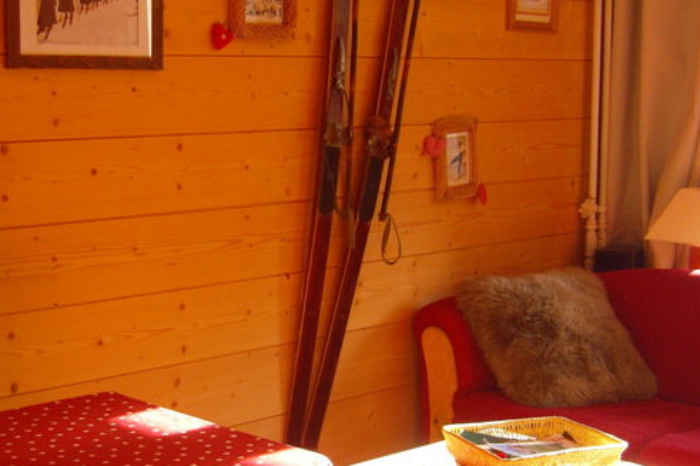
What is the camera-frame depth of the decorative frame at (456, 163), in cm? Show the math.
Edges: (450, 117), (454, 198)
True size across the line of sight ≈ 25.8 cm
Size in the image = sqrt((454 - 450)^2 + (198 - 117)^2) = 81 px
Focal length ≈ 1180 px
Depth = focal length * true size / size in the image = 1180 * 25.8 / 81 = 375.9 cm
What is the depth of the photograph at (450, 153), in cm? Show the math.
Edges: (451, 116), (455, 198)
True size across the line of sight ≈ 25.8 cm
Size in the image = sqrt((455 - 451)^2 + (198 - 116)^2) = 82 px
Depth = focal length * true size / size in the image = 1180 * 25.8 / 82 = 371.3 cm
